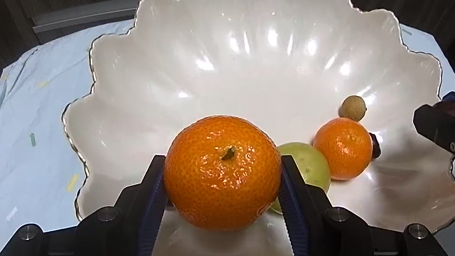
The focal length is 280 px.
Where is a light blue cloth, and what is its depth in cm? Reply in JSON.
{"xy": [23, 174], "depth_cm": 18.7}
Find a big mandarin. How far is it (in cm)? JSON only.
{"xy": [221, 172], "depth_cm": 9.2}
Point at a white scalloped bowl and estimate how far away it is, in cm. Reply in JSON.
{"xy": [269, 52], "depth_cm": 26.4}
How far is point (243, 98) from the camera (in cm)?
24.4
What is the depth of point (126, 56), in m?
0.205
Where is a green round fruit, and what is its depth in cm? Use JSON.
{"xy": [312, 164], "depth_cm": 15.8}
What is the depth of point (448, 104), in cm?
12.8
